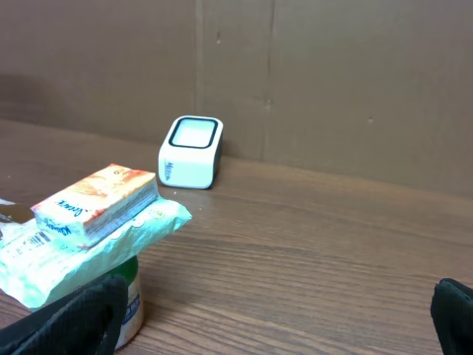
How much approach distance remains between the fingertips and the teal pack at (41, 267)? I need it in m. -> 0.089
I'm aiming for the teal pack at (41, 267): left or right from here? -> left
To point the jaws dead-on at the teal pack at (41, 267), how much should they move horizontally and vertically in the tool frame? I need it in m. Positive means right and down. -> [-0.155, 0.068]
